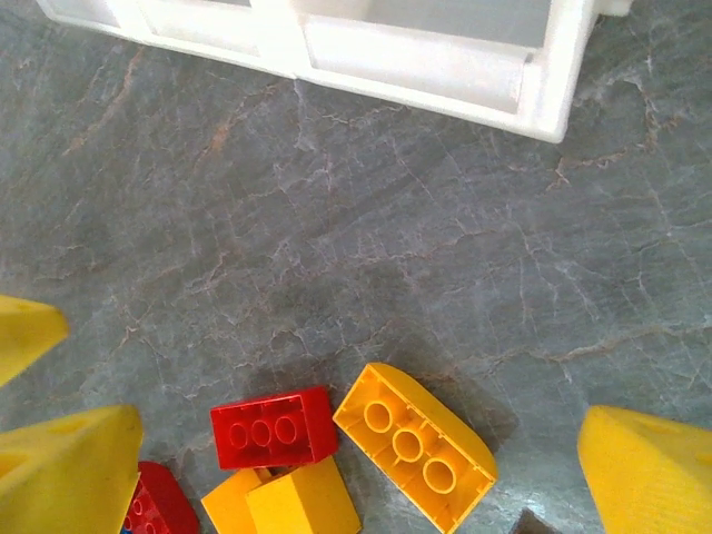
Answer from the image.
### With x set to the yellow lego at 431,455's center column, would img[:, :x] contain the yellow brick at 307,501's center?
yes

### Which way should the wrist shift in the image, left or right, to go from hovering above the yellow brick at 307,501 to hovering above the yellow lego at 431,455?
right

